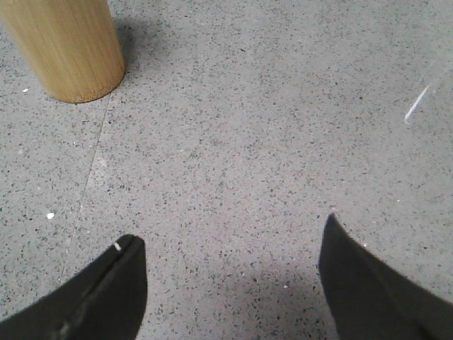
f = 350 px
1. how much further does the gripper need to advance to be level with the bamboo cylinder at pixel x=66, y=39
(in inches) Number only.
7.1
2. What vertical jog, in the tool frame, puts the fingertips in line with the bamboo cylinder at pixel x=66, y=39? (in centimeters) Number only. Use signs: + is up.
6.4
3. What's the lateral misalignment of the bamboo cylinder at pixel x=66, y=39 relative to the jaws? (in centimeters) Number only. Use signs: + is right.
-12.2
